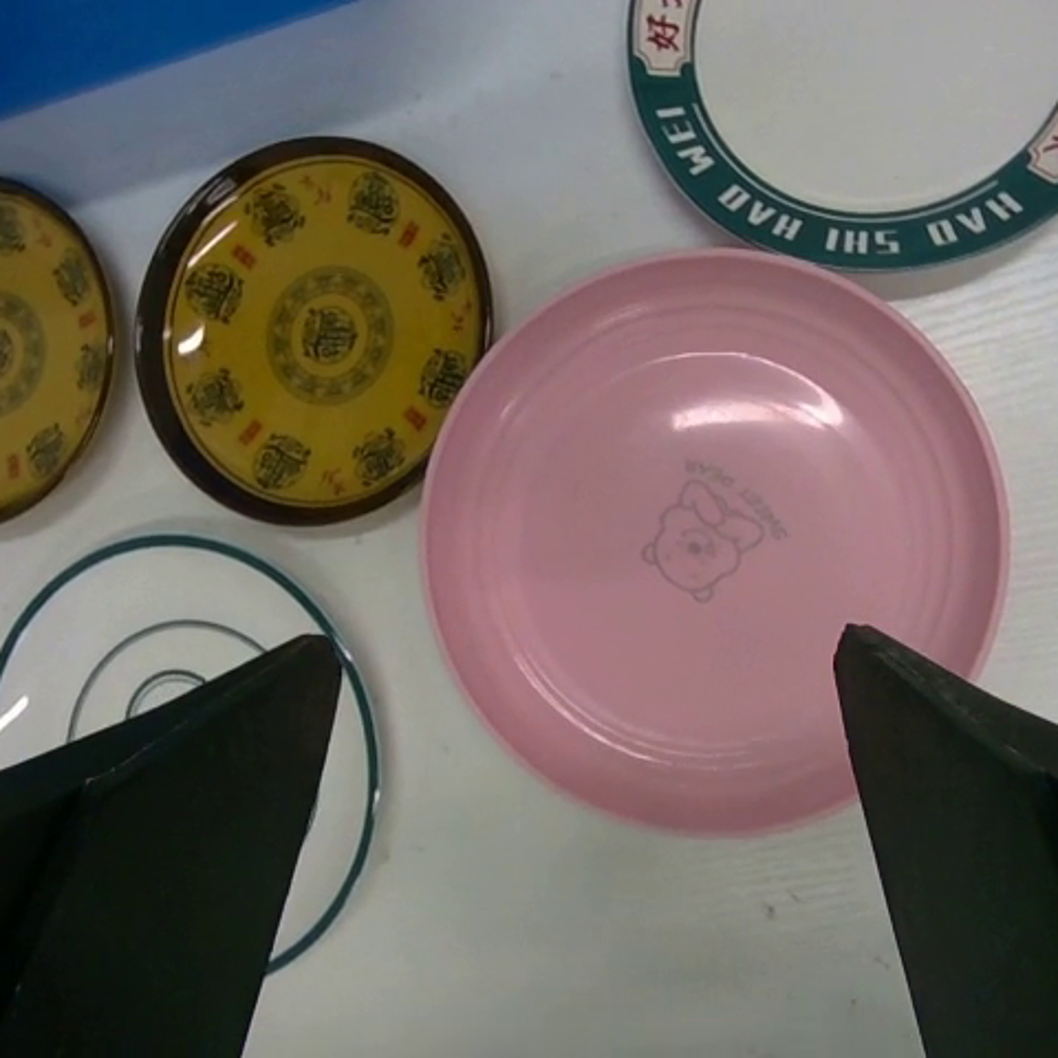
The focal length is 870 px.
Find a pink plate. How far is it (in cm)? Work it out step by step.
Position in the image: (715, 461)
Endpoints: (506, 744), (913, 329)
Span in the image = √((913 - 506)² + (744 - 329)²) = 581 px
Real span ≈ 20.8 cm
Depth = focal length × real span / span in the image = 870 × 20.8 / 581 = 31.1 cm
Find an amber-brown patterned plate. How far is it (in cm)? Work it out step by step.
Position in the image: (314, 318)
Endpoints: (217, 500), (395, 155)
Span in the image = √((395 - 217)² + (500 - 155)²) = 388 px
Real span ≈ 15.4 cm
Depth = focal length × real span / span in the image = 870 × 15.4 / 388 = 34.5 cm
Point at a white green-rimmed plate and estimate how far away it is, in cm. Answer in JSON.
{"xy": [847, 133], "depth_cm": 31.7}
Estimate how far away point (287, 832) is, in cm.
12.5
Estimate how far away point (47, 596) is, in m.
0.376
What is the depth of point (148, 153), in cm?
37.2
